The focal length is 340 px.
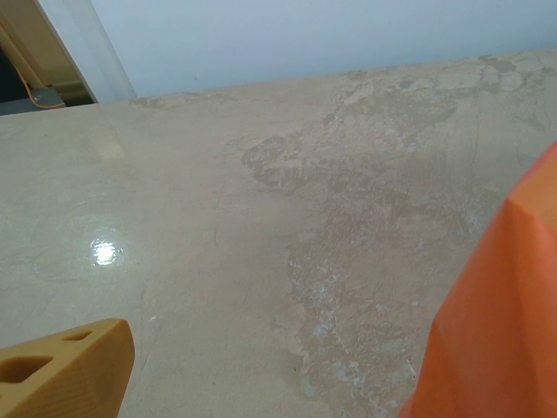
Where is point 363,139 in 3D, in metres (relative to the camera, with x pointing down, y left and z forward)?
(-0.072, -0.095, 0.365)

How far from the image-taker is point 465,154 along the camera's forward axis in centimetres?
33.7

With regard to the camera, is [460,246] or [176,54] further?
[176,54]

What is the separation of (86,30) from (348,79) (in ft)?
1.157

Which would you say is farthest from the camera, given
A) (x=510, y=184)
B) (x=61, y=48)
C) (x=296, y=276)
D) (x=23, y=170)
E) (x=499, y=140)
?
(x=61, y=48)

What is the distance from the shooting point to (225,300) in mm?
268

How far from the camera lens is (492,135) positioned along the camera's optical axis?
1.145 feet

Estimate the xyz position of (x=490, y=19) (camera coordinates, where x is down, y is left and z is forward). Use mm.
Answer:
(-256, -295, 459)

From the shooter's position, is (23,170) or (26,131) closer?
(23,170)

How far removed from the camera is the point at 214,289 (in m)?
0.275

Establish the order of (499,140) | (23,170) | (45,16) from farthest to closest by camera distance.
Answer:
(45,16), (23,170), (499,140)

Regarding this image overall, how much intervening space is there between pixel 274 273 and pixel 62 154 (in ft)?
1.009

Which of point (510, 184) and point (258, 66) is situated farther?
point (258, 66)

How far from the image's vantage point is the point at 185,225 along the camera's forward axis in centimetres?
31.8

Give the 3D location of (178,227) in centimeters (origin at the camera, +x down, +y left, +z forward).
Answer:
(2.0, 9.0, 31.8)

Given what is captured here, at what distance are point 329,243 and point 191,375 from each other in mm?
147

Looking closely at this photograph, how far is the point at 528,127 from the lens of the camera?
0.350 meters

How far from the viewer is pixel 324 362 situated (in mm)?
233

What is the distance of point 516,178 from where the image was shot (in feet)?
1.017

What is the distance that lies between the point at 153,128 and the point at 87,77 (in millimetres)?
180

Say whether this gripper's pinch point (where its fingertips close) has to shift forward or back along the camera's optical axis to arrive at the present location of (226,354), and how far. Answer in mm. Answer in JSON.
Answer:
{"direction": "forward", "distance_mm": 149}

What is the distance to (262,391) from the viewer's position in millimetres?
226

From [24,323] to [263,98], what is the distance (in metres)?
0.338

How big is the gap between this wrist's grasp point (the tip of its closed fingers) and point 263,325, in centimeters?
16.9

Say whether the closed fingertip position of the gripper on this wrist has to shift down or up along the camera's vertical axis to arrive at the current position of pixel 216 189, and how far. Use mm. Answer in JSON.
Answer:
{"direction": "up", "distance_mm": 52}

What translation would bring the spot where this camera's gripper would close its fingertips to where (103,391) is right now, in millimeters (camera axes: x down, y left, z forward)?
(10, 42, -13)

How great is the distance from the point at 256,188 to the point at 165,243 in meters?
0.100
